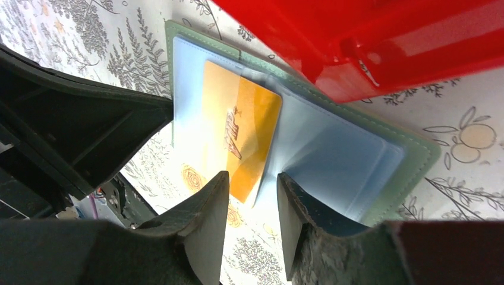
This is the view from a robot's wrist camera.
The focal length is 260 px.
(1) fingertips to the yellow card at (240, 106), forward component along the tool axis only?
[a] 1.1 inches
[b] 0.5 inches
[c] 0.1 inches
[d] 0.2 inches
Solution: [a] 1.1 inches
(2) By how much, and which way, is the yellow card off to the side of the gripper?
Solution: left by 0.3 inches
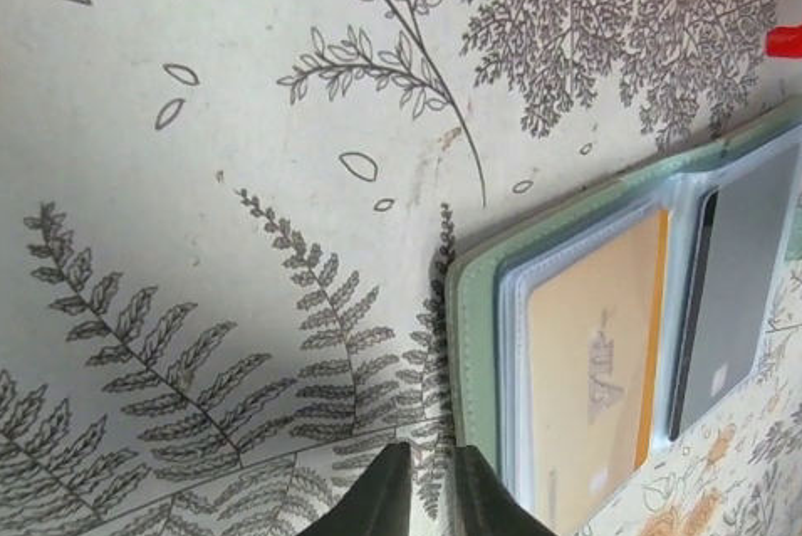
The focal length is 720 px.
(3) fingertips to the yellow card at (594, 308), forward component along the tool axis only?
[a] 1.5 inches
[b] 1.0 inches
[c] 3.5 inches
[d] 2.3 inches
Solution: [a] 1.5 inches
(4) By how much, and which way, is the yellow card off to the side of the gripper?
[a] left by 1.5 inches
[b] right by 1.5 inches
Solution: [b] right by 1.5 inches
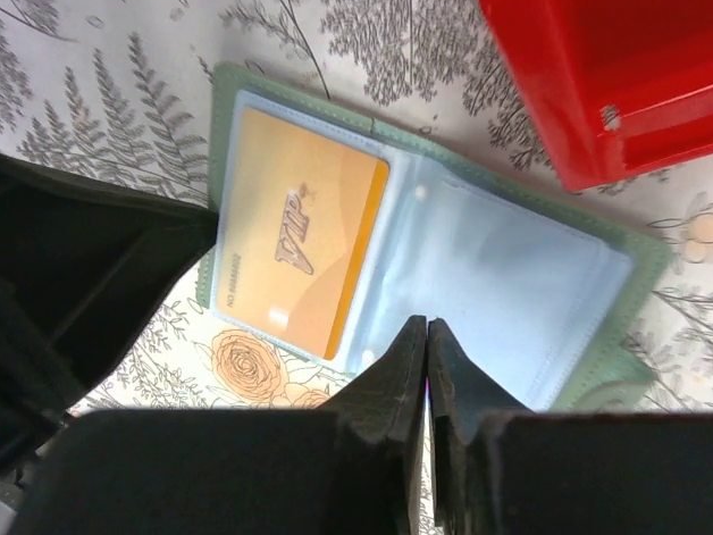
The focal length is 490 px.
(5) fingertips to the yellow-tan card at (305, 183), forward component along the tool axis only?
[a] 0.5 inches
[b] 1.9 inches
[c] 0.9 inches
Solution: [b] 1.9 inches
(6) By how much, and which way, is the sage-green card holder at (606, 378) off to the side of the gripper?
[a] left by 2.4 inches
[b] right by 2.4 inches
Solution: [b] right by 2.4 inches
